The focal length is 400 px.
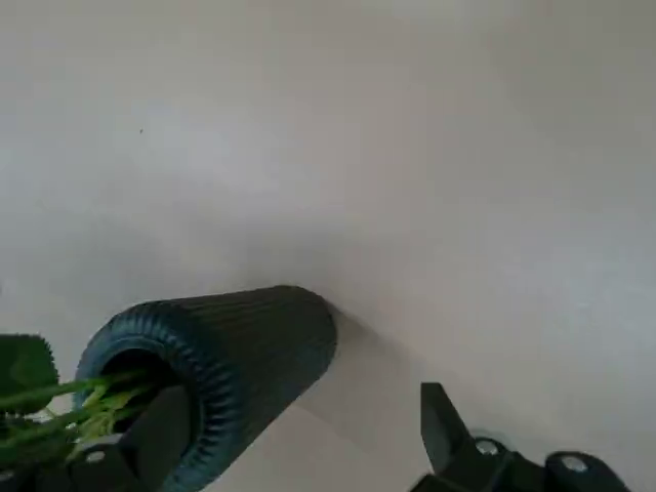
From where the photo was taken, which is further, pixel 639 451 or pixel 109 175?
pixel 109 175

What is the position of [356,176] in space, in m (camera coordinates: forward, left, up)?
(0.356, -0.024, 0.064)

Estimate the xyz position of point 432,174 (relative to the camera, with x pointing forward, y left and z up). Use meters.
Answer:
(0.339, -0.088, 0.063)

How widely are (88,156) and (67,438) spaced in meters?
0.372

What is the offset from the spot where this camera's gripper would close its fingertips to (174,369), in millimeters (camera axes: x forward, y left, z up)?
(25, 62, -1)

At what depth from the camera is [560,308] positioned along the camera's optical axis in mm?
310

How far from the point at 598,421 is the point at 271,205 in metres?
0.321

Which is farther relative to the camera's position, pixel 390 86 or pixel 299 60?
pixel 299 60

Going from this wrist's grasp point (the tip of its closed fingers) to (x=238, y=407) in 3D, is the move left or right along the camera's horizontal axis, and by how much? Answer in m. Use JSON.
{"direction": "left", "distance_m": 0.033}

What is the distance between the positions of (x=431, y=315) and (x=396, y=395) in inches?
2.96

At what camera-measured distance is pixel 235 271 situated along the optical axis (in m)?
0.383

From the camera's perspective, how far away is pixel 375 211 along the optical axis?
13.80 inches

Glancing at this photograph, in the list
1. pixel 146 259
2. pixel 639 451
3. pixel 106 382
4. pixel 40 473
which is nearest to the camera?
pixel 40 473

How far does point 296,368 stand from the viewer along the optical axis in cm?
25.7

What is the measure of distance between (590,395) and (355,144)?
27.8 centimetres

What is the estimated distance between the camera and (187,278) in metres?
0.397

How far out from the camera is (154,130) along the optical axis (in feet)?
1.359

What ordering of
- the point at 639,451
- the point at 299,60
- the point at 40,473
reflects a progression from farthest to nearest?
the point at 299,60 > the point at 639,451 > the point at 40,473

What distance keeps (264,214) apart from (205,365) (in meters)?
0.217

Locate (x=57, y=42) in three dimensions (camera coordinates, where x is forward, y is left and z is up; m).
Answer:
(0.453, 0.312, 0.236)

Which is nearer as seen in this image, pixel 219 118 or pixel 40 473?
pixel 40 473

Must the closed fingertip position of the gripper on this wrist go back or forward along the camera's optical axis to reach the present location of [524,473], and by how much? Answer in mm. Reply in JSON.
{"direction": "back", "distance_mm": 62}

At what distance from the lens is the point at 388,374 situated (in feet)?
1.120

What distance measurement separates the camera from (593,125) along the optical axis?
0.310m

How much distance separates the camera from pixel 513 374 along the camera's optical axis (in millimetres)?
316

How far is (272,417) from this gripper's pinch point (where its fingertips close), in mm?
85

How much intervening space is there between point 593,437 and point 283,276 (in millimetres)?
280
